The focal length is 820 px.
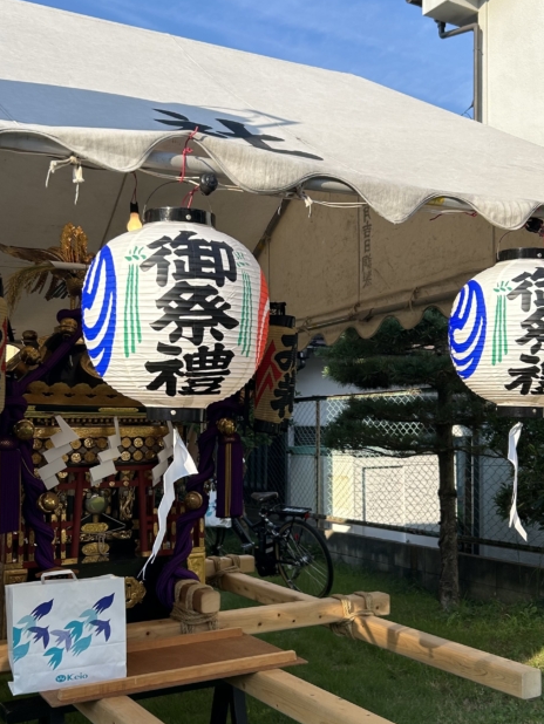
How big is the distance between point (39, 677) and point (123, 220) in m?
3.62

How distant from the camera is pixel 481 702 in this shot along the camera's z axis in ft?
17.5

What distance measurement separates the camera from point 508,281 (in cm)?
337

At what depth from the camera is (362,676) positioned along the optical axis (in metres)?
5.85

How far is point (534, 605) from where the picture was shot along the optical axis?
23.3ft

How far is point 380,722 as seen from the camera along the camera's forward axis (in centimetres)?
269

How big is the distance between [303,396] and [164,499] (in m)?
8.68

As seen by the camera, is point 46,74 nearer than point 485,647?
Yes

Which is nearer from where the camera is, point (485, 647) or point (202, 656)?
point (202, 656)

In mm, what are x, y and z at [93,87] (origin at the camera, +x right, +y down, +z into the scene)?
(-763, -1173, 3568)

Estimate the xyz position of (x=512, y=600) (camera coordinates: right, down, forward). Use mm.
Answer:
(2282, 2259, 7571)

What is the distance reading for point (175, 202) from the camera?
573 cm

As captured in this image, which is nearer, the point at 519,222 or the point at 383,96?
the point at 519,222

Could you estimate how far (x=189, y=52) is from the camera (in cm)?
499

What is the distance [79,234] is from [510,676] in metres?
2.92

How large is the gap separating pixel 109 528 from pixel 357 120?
2.52 meters

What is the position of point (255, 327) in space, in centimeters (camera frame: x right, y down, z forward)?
(-6, -12, 276)

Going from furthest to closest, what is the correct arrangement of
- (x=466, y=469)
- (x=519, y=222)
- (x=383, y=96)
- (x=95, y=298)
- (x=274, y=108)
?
1. (x=466, y=469)
2. (x=383, y=96)
3. (x=274, y=108)
4. (x=519, y=222)
5. (x=95, y=298)

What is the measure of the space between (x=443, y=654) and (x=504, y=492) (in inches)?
133

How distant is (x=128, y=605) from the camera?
13.6 ft

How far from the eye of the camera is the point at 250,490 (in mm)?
11310

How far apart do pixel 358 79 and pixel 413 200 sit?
9.89ft

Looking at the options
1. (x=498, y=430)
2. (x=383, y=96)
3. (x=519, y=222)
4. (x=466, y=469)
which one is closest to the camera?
(x=519, y=222)
